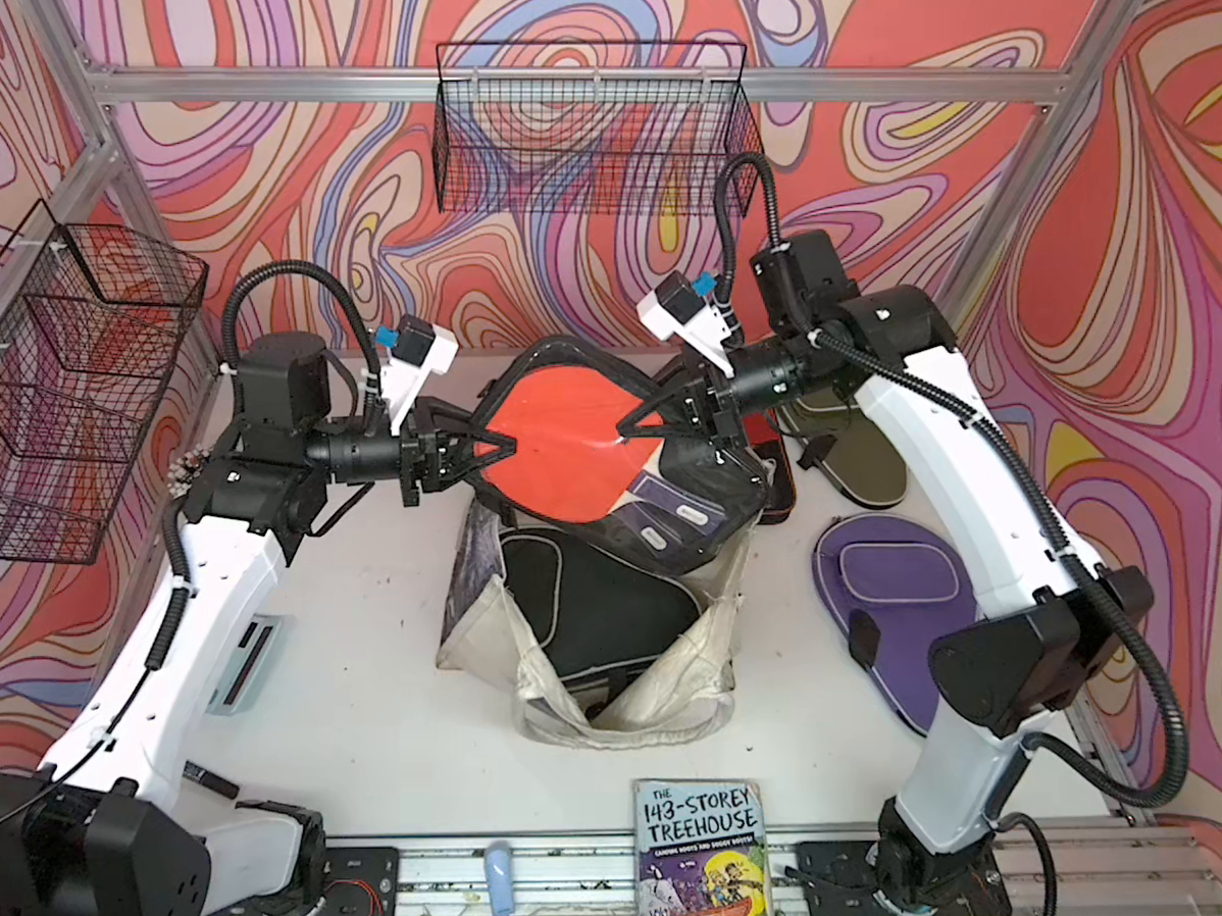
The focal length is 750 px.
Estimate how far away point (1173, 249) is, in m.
0.778
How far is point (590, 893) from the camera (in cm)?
75.8
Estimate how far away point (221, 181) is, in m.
1.007
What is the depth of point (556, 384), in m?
0.634
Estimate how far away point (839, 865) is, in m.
0.753
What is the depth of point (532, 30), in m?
0.887
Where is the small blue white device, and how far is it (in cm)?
(499, 855), 73.9 cm
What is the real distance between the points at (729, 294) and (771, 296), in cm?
4.6
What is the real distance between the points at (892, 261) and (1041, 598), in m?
0.803
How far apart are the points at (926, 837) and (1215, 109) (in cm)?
74.6
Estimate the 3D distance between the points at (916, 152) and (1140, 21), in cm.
25.2
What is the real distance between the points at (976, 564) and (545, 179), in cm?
74.5
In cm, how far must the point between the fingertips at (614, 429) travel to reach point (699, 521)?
12.9
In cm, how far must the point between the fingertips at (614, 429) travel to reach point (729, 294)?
15.6
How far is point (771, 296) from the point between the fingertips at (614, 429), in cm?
17.5
